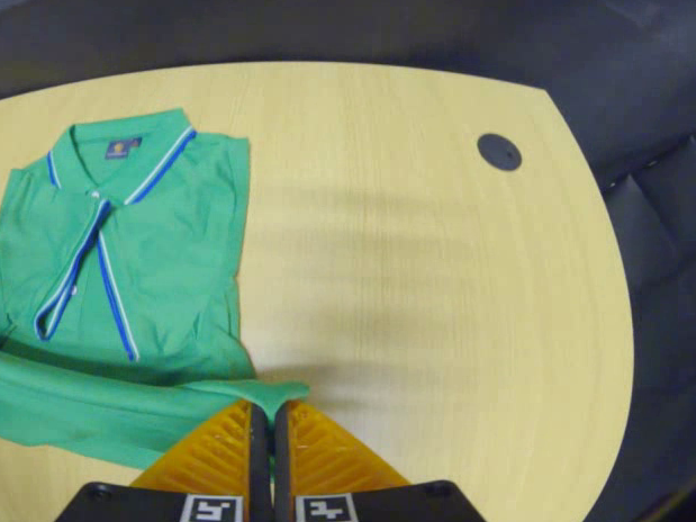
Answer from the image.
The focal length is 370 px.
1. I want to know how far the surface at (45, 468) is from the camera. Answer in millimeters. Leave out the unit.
174
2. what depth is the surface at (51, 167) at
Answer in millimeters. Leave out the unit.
283
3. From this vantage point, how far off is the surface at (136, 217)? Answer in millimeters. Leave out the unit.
280
